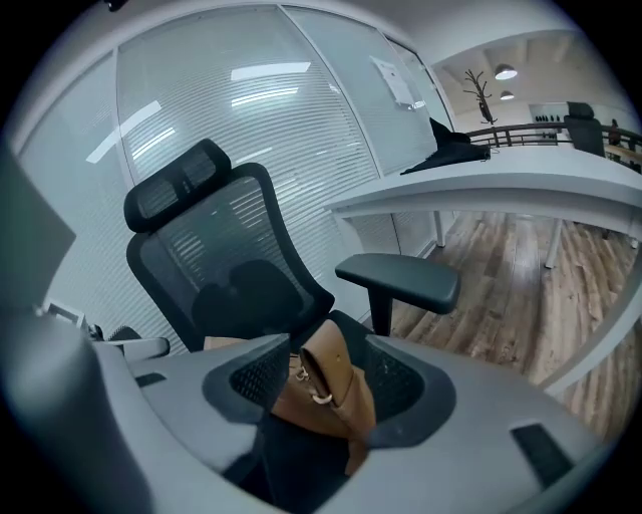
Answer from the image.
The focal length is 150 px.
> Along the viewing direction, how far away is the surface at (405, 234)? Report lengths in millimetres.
about 1021 mm
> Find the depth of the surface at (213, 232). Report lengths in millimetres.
about 393 mm
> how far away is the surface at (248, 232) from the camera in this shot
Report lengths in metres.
about 0.425 m
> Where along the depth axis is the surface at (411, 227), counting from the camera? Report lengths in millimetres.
about 1044 mm
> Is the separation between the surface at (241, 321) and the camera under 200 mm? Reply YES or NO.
NO
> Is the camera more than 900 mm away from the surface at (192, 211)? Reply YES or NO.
NO
